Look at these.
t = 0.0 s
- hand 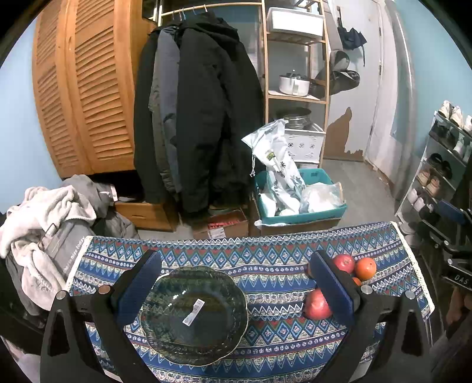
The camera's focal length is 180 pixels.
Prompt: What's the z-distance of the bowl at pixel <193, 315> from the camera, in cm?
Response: 34.6cm

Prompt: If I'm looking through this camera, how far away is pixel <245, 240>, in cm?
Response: 48.2cm

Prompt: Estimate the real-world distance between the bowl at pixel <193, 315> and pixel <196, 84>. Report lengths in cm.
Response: 62.6cm

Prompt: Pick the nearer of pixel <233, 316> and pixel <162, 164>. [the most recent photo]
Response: pixel <233, 316>

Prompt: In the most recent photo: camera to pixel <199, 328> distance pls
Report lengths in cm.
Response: 32.0cm

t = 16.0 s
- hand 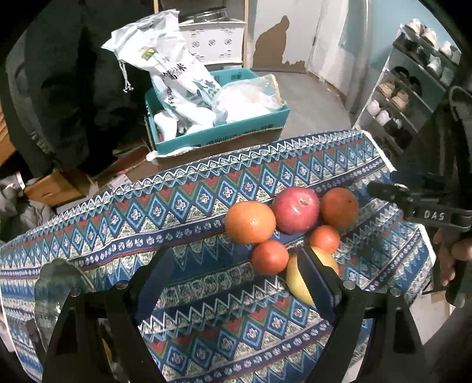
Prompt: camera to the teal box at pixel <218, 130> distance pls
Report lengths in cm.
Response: 37.4cm

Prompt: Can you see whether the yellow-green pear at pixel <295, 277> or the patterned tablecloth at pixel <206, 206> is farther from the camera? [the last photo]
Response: the patterned tablecloth

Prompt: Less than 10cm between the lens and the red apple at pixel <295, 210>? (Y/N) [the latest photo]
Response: N

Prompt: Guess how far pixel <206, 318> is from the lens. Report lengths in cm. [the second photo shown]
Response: 18.9cm

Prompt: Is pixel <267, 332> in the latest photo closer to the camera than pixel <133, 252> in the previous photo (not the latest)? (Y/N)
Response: Y

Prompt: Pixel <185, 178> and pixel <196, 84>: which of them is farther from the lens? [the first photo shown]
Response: pixel <185, 178>

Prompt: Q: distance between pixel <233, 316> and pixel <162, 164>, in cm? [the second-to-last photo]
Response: 53.4cm

